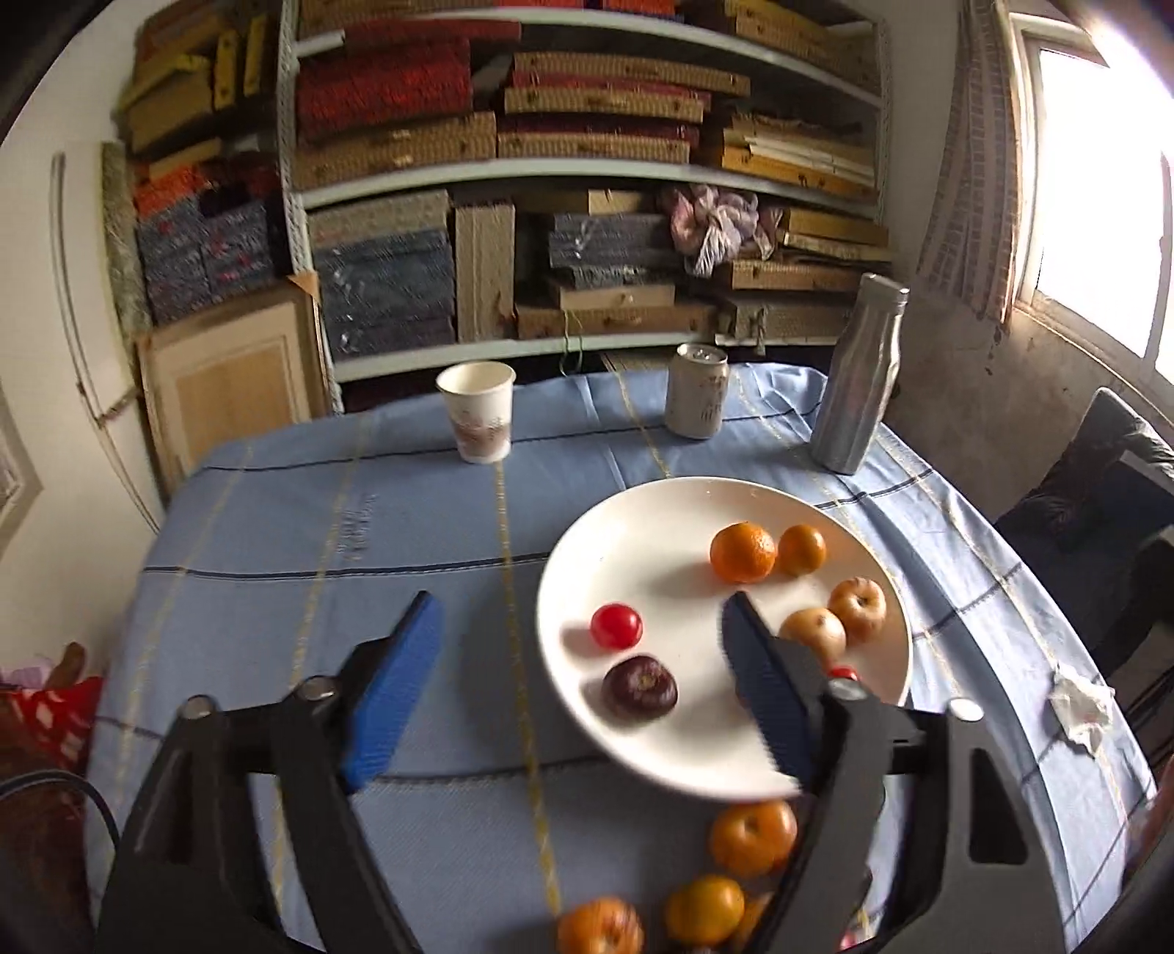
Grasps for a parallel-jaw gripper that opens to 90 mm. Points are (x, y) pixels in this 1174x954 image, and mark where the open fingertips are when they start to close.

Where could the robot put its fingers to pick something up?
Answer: [[690, 564], [784, 568]]

